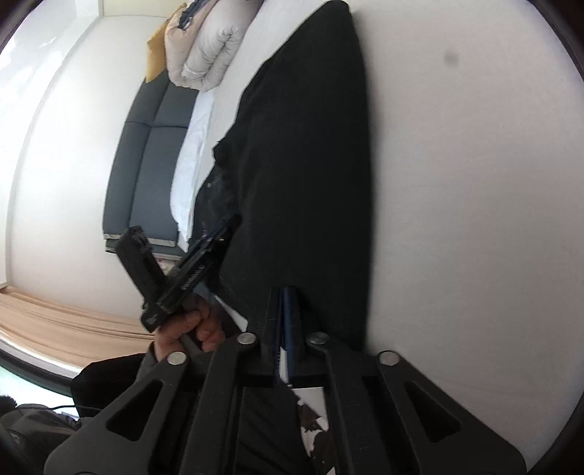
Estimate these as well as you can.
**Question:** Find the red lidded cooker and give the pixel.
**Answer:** Not found

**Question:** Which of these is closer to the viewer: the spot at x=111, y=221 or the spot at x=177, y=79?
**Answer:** The spot at x=177, y=79

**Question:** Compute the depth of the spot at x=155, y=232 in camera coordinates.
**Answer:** 160 cm

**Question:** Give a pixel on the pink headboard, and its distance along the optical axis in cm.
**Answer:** Not found

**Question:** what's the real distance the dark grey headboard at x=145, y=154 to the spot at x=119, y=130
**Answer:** 42 cm

